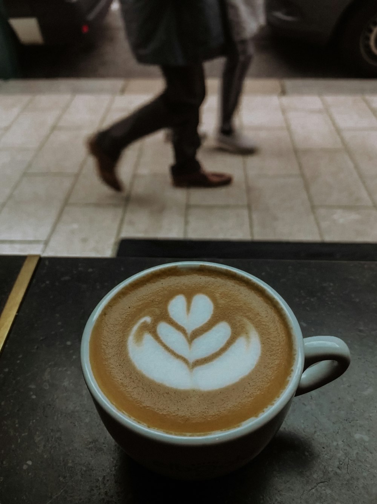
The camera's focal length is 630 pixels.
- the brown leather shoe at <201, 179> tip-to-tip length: 1.0 feet
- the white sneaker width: 0.4 feet
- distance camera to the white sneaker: 11.1 feet
